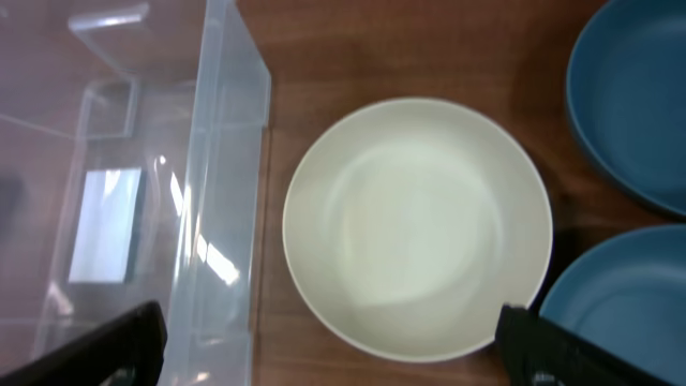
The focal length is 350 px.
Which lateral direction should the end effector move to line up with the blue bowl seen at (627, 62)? right
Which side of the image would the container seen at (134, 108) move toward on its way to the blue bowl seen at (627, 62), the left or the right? right
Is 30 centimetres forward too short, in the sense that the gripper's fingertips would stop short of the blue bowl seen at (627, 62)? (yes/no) no
